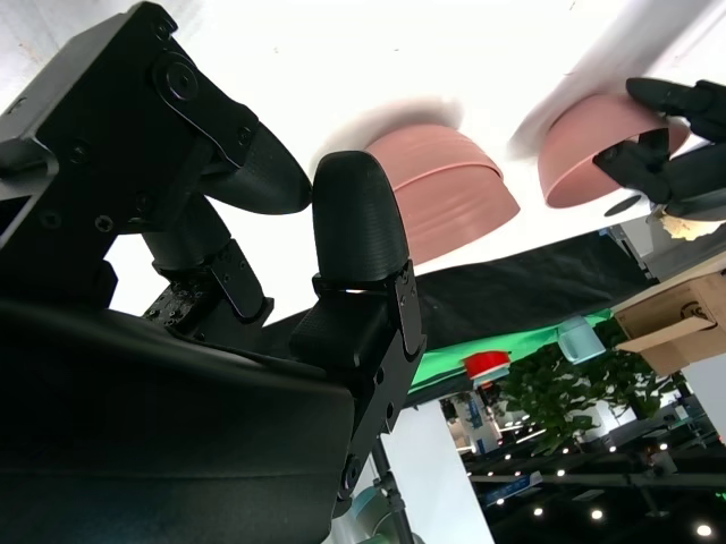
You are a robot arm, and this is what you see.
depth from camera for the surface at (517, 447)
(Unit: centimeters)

406.6

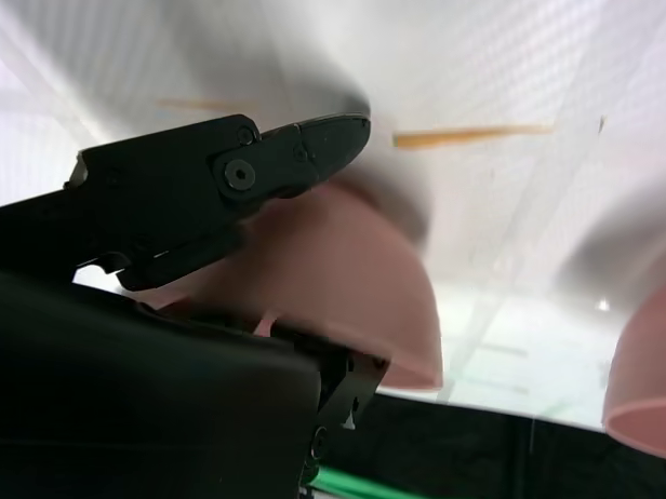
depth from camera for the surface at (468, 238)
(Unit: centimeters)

18.7

